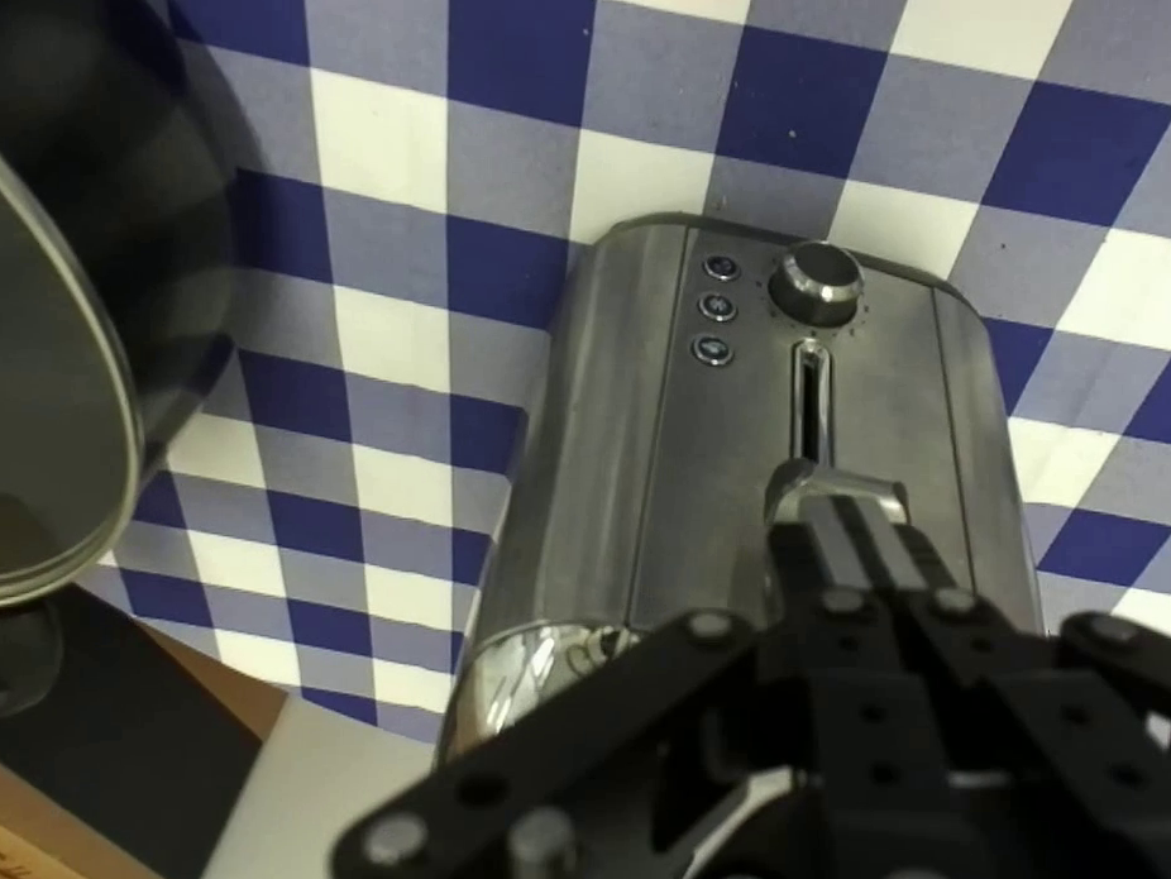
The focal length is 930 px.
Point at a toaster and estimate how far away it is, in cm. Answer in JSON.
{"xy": [770, 362], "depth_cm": 25.9}
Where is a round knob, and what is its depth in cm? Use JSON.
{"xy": [815, 286], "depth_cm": 26.7}
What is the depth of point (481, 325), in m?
0.357
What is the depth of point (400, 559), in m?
0.457
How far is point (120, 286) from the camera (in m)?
0.243
